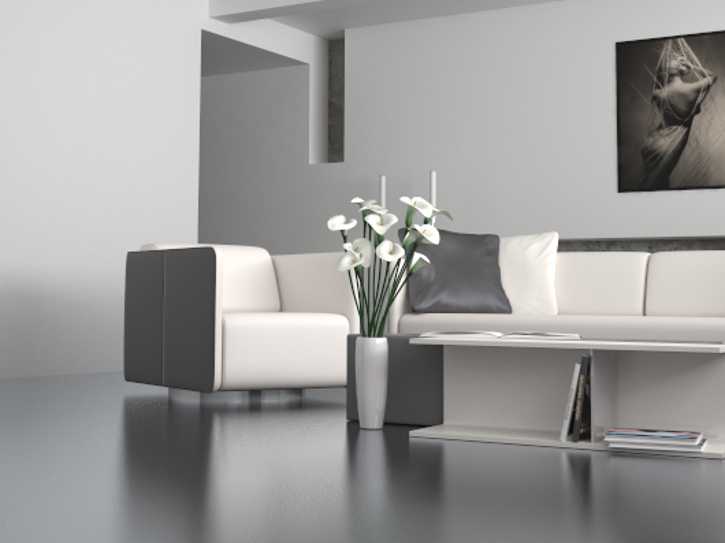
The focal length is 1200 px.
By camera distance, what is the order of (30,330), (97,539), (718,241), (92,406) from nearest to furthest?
(97,539) < (92,406) < (30,330) < (718,241)

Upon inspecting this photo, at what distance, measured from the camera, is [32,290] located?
6.62m

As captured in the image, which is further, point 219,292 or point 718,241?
point 718,241

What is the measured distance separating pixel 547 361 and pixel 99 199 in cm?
382

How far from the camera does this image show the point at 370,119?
8951mm

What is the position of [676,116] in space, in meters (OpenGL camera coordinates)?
(2.01, 1.00, -7.86)

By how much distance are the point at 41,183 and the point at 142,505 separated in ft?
14.6

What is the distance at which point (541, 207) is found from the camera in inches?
326

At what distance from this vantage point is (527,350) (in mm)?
4097

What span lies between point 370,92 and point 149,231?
228cm

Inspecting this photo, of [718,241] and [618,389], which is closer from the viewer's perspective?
[618,389]

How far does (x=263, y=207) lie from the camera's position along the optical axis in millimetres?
9399

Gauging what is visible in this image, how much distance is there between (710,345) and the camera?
12.2 feet

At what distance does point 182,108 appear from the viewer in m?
7.82

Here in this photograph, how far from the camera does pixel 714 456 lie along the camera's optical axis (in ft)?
11.6

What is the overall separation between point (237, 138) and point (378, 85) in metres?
1.31

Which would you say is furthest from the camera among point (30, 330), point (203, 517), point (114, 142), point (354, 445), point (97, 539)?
point (114, 142)

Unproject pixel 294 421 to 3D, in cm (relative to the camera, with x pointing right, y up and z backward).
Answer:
(-25, -54, -438)

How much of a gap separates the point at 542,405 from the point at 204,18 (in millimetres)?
4803

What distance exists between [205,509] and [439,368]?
1864 mm

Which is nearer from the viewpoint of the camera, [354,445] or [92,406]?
[354,445]

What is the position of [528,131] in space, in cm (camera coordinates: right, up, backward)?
(114, 96, -834)

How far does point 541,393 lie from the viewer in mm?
4072
